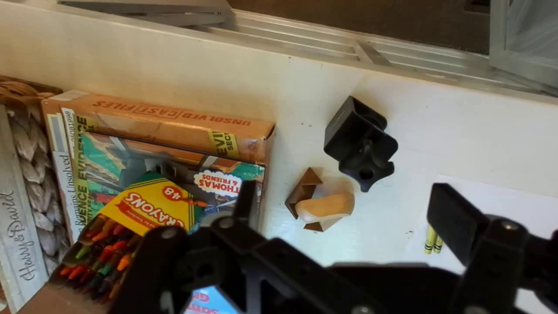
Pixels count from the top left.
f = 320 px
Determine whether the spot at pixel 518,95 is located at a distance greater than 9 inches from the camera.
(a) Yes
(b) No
a
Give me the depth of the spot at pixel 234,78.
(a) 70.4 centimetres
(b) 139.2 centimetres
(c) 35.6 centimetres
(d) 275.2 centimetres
c
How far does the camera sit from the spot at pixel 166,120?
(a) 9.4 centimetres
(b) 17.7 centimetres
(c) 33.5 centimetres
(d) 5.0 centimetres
c
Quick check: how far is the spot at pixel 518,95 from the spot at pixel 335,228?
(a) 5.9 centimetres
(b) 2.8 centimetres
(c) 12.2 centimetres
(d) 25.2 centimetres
d
